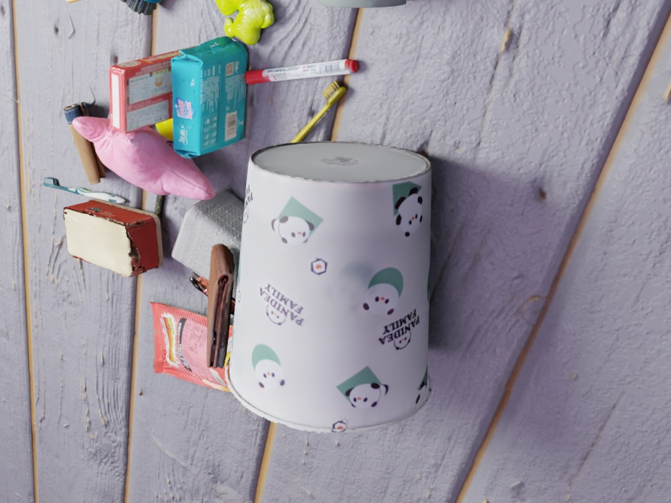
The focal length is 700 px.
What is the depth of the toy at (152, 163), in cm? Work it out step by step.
Edges: (80, 117), (205, 200)
Real size across the line of sight: about 18.9 cm
Size in the image = sqrt((205 - 80)^2 + (200 - 117)^2) = 150 px
Distance from the camera = focal length * real size / size in the image = 700 * 18.9 / 150 = 88.2 cm
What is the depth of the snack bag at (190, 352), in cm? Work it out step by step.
Edges: (151, 302), (229, 391)
Real size across the line of sight: about 17.7 cm
Size in the image = sqrt((229 - 151)^2 + (391 - 302)^2) = 118 px
Distance from the camera = focal length * real size / size in the image = 700 * 17.7 / 118 = 105.0 cm
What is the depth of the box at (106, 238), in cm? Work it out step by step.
Edges: (64, 226), (162, 250)
Real size across the line of sight: about 15.1 cm
Size in the image = sqrt((162 - 64)^2 + (250 - 226)^2) = 101 px
Distance from the camera = focal length * real size / size in the image = 700 * 15.1 / 101 = 104.7 cm
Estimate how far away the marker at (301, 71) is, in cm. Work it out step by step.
Edges: (244, 78), (359, 65)
Real size across the line of sight: about 13.1 cm
Size in the image = sqrt((359 - 244)^2 + (78 - 65)^2) = 116 px
Distance from the camera = focal length * real size / size in the image = 700 * 13.1 / 116 = 79.1 cm
